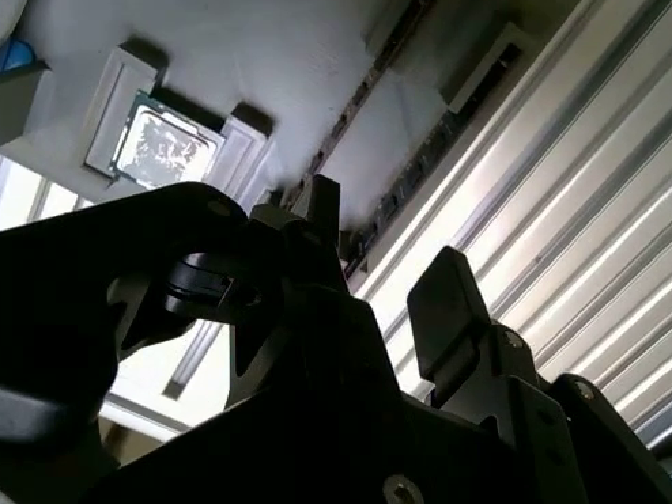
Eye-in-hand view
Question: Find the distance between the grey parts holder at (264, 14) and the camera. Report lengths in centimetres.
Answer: Depth: 20.2 cm.

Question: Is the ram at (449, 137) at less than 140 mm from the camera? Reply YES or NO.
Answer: NO

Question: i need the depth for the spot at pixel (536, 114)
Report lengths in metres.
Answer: That's 0.221 m.

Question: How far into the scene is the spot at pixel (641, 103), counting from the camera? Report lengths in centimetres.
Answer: Estimated at 21.7 cm.

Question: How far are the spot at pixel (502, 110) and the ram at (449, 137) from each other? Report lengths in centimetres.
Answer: Around 3.6 cm, point to point.

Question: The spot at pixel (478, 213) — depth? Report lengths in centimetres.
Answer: That's 24.5 cm.

